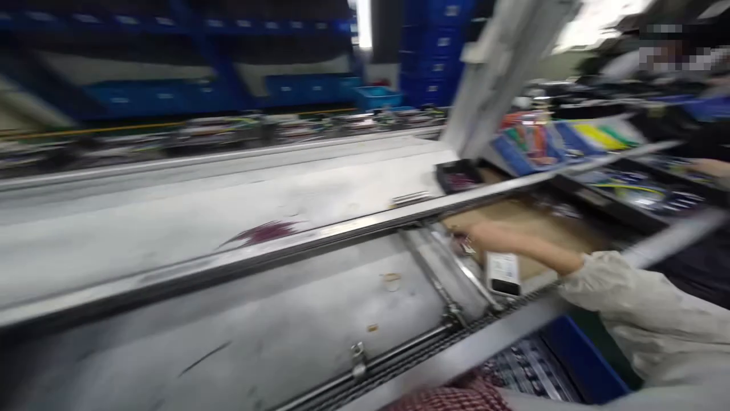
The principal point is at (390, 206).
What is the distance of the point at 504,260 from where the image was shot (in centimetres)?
44.0

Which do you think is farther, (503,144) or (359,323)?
(503,144)

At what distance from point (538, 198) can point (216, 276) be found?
3.151ft

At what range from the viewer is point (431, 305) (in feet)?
1.29

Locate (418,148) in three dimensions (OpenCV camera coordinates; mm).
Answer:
(99, -273, 631)

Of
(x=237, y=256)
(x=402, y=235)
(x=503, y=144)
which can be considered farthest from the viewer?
(x=503, y=144)

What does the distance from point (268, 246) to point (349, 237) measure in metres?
0.17

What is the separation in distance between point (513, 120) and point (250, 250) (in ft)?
3.15

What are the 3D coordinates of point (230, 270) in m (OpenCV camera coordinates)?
(-0.330, 0.174, 0.368)

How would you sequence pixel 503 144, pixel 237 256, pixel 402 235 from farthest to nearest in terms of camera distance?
pixel 503 144, pixel 402 235, pixel 237 256

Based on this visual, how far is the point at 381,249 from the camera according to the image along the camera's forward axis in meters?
0.48

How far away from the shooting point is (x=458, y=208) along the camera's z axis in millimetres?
535

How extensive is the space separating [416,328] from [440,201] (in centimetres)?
37.4

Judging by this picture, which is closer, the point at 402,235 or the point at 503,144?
the point at 402,235

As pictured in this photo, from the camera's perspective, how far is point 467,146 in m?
0.64

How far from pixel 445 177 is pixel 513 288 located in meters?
0.40

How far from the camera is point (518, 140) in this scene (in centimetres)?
63.4

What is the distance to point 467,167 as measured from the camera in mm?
590

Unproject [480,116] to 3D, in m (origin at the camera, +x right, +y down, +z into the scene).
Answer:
(0.294, -0.388, 0.583)

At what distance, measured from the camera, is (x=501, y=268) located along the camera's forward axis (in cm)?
42.8

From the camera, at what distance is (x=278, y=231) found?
0.45m

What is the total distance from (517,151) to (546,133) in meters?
0.20

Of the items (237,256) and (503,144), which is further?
(503,144)
